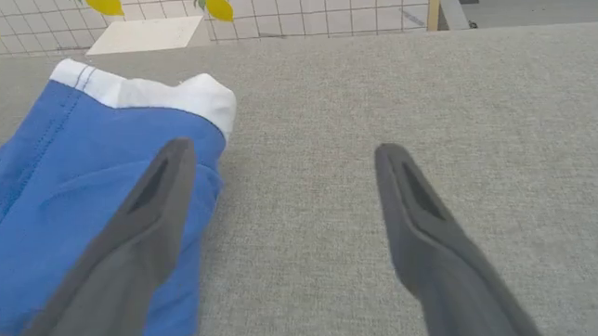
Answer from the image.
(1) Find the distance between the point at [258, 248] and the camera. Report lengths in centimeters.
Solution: 24.4 cm
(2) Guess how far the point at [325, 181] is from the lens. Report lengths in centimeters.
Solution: 27.0 cm
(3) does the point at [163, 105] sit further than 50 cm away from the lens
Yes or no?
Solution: no
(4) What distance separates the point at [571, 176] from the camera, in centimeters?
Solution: 25.1 cm
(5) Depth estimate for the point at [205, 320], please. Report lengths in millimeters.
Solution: 222 mm
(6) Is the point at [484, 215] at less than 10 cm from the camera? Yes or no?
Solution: no
